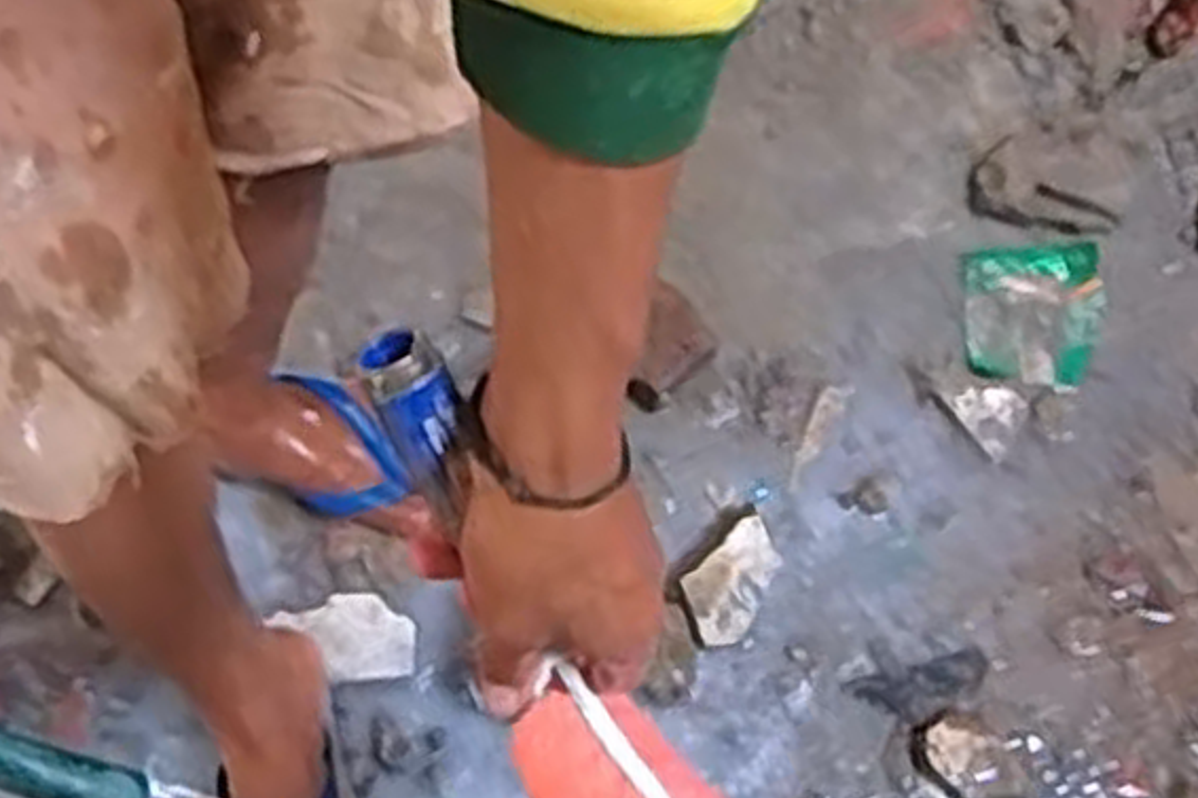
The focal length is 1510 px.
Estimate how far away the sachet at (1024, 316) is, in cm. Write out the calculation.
Endpoints: (1055, 240), (1054, 392)
Real span ≈ 11.8 cm
Span in the image = √((1055 - 1054)² + (392 - 240)²) = 152 px
Distance from the camera = focal length × real span / span in the image = 1510 × 11.8 / 152 = 117.2 cm
